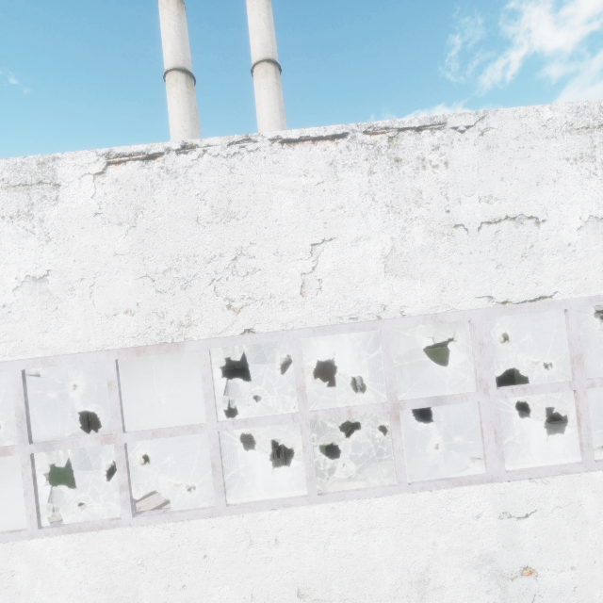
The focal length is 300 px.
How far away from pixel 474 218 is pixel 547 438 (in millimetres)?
10112

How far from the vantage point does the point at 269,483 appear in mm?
9320

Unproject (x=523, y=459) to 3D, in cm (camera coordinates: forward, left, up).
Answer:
(916, -674, -479)

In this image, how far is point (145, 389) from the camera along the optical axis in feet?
37.9

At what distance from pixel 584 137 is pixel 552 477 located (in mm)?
4891

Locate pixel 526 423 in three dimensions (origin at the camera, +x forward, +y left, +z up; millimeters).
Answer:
(11383, -8484, -4606)

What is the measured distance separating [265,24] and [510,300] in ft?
96.8

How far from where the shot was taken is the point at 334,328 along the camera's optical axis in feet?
14.1

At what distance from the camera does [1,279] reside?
13.7ft

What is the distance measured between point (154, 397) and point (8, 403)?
29.4 ft

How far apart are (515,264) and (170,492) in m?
11.0

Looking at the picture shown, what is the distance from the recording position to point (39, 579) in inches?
164

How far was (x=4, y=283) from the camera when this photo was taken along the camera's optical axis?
418 centimetres

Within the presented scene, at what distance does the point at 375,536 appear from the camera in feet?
13.9

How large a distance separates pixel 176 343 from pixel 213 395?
0.90 metres

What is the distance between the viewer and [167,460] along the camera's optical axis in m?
11.0

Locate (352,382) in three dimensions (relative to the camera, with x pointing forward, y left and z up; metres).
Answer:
(10.83, -1.84, -2.89)

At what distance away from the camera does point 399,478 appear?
430cm
